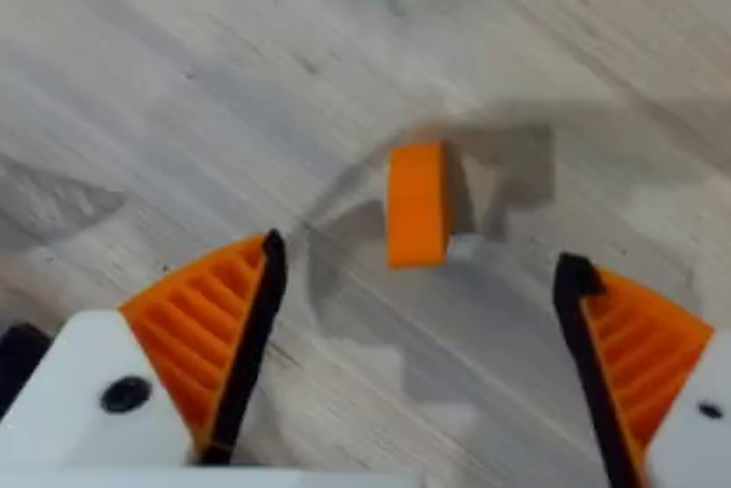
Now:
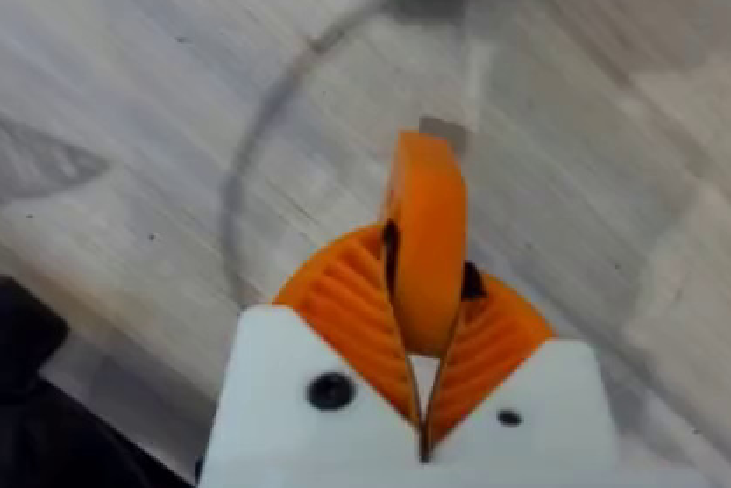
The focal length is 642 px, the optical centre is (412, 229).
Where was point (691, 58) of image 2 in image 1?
[659, 40]
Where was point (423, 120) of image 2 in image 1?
[416, 125]
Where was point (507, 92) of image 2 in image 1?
[492, 90]
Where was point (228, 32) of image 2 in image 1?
[233, 64]
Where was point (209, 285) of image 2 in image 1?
hidden
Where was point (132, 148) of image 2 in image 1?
[147, 182]
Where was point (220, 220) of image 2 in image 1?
hidden
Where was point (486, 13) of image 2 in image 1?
[464, 20]
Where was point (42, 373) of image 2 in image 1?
hidden
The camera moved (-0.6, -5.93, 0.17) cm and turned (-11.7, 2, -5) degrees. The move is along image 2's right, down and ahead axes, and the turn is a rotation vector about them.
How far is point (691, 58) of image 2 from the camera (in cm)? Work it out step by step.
In image 1: (659, 40)
Lens distortion: small
Without the rotation = (659, 40) rotated by (11.7, -2, 5) degrees = (675, -86)
Shift in y = -86 - 58 = -144 px
Pixels from centre = -86 - 229 = -315 px
Depth = (focal length * move down - pixels from centre * move ahead) / shift = (642 * (-5.93) - (-315) * 0.17) / (-144) = (-3807.06 - (-53.55)) / (-144) = -3753.51 / (-144) = 26.1 cm
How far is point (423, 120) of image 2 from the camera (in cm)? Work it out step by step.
In image 1: (416, 125)
Lens distortion: small
Without the rotation = (416, 125) rotated by (11.7, -2, 5) degrees = (409, -16)
Shift in y = -16 - 120 = -136 px
Pixels from centre = -16 - 229 = -245 px
Depth = (focal length * move down - pixels from centre * move ahead) / shift = (642 * (-5.93) - (-245) * 0.17) / (-136) = (-3807.06 - (-41.65)) / (-136) = -3765.41 / (-136) = 27.7 cm
